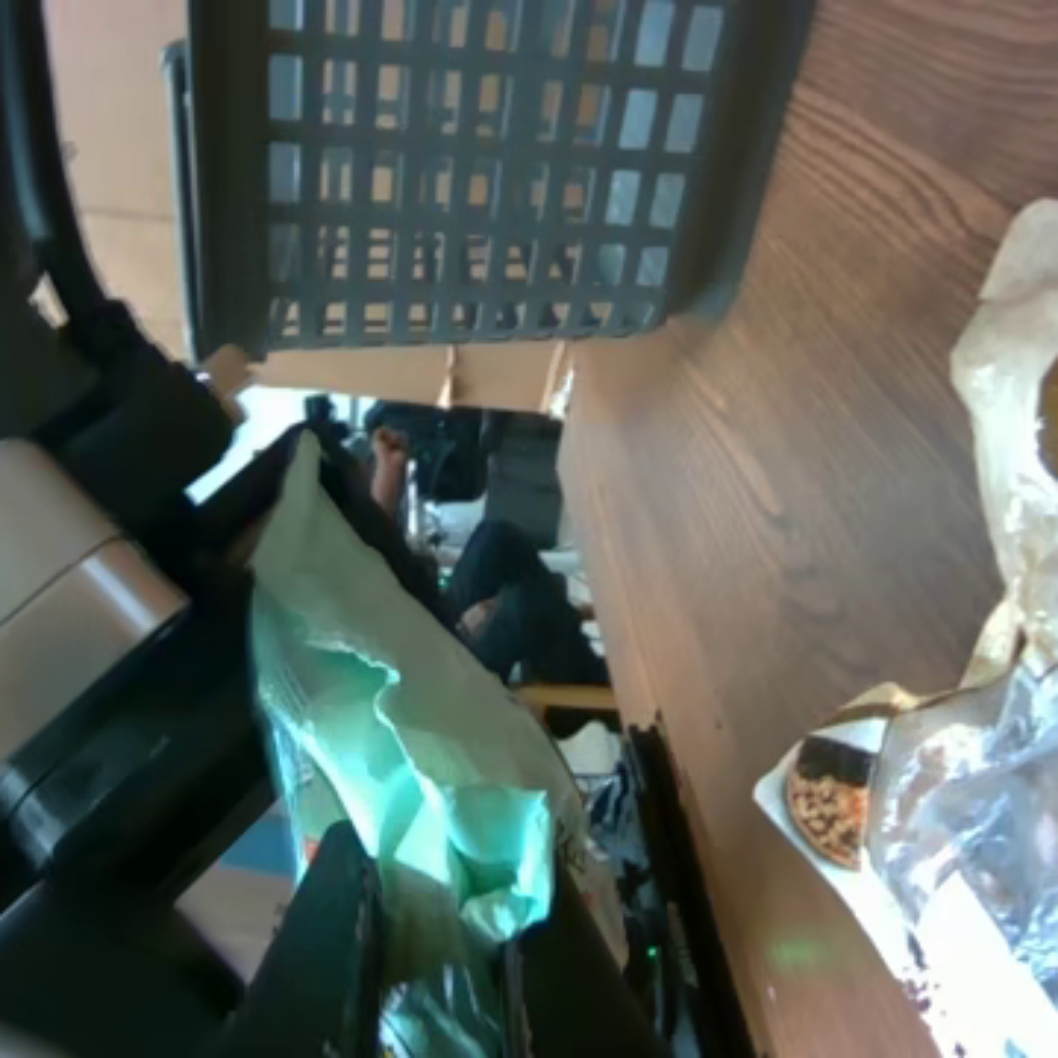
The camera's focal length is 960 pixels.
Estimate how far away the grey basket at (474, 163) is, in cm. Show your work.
Real size ≈ 28.0 cm
Edge pixels: (177, 179), (762, 179)
Size in pixels = 762 - 177 = 585 px
Depth = focal length · real size / size in pixels = 960 · 28.0 / 585 = 45.9 cm
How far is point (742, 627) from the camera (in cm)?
47.9
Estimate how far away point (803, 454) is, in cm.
41.9
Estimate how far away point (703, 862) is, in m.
0.512
